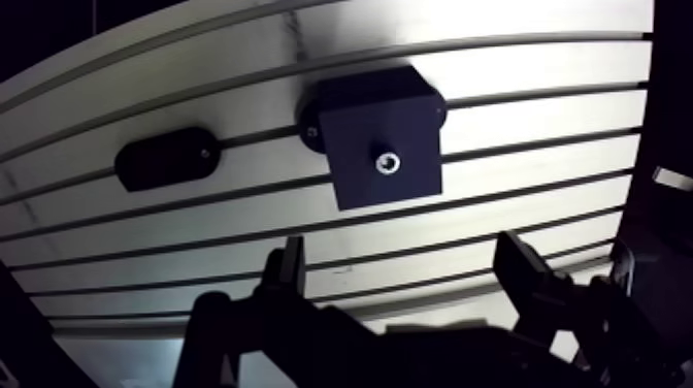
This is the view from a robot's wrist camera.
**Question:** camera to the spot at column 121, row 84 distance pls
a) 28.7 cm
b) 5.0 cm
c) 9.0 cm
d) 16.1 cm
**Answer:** a

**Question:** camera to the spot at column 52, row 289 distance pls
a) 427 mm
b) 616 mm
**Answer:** a

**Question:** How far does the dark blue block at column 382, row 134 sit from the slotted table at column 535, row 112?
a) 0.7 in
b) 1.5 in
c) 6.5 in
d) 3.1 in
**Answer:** c

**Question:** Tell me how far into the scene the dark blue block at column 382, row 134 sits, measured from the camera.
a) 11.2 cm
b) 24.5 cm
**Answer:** b

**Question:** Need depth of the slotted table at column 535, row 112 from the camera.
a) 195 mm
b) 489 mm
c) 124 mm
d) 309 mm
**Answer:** d

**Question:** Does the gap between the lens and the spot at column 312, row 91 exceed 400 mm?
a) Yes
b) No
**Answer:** b

